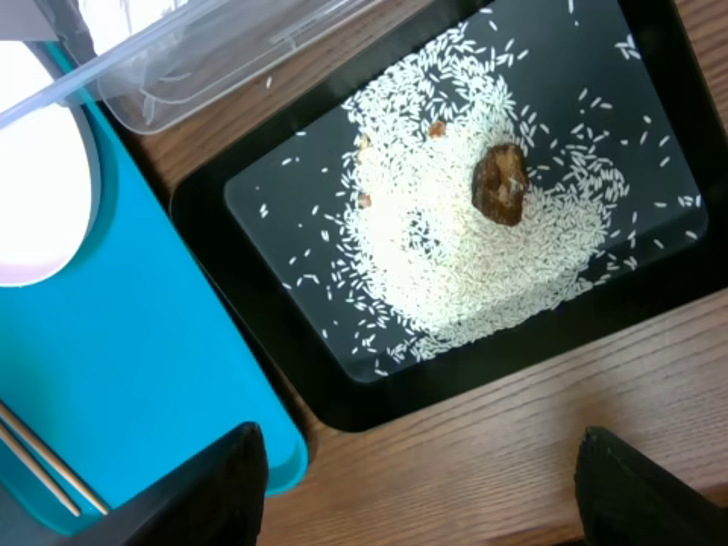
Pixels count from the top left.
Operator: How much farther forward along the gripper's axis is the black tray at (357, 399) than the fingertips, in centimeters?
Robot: Still 20.0 centimeters.
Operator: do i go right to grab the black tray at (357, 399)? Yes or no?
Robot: no
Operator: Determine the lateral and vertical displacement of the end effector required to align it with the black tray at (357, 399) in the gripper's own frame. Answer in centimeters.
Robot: It's 4.4 centimeters to the left and 15.0 centimeters down in the gripper's frame.
